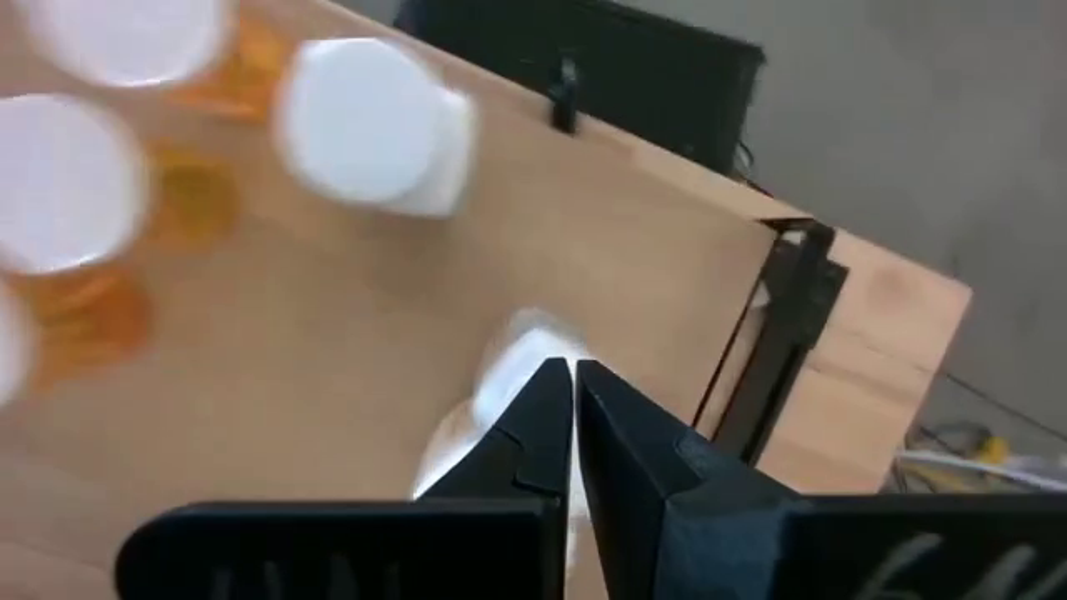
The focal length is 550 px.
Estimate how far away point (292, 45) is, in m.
0.208
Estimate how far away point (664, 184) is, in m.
0.224
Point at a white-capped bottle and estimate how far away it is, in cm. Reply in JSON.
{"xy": [370, 122], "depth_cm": 15.0}
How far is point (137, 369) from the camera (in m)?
0.216
